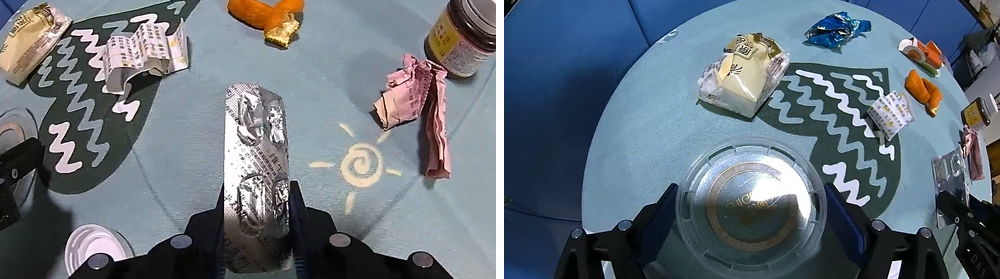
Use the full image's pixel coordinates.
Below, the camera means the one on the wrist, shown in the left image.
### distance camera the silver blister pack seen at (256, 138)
10.5 cm

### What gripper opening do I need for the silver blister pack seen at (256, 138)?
2.6 cm

